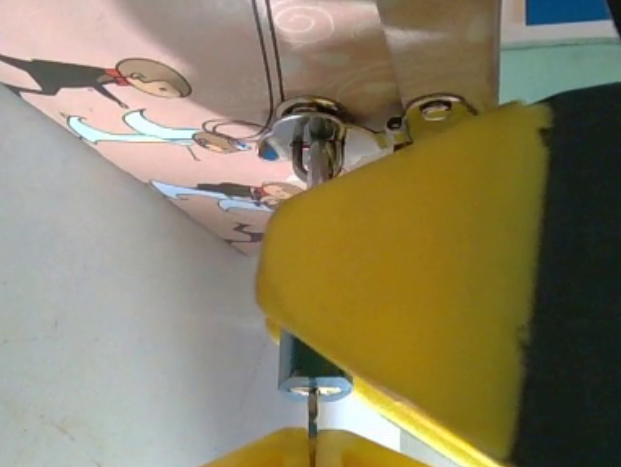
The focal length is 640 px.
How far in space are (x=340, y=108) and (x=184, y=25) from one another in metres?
0.029

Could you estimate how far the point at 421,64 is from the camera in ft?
0.284

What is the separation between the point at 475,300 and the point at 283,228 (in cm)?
2.8

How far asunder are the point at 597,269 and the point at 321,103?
0.183 ft

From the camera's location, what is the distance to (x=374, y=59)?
87mm

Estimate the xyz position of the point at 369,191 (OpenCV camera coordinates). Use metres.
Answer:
(0.007, -0.005, 0.071)

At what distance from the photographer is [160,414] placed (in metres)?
0.170

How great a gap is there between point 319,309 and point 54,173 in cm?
8.1

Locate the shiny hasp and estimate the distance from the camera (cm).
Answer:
(288,135), 11.1 cm

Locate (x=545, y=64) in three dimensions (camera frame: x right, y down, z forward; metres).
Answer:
(0.209, -0.151, 0.567)

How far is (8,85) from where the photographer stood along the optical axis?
4.35 inches

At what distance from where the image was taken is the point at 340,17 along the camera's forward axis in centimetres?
7.9

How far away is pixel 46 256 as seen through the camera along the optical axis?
0.126 m

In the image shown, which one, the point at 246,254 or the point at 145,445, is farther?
the point at 246,254

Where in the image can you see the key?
(311, 415)

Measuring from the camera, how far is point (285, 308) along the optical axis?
7.5 centimetres

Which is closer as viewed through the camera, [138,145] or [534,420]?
[534,420]

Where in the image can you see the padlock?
[306,366]

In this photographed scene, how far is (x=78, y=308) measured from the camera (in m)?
0.136

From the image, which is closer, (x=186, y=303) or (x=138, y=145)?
(x=138, y=145)
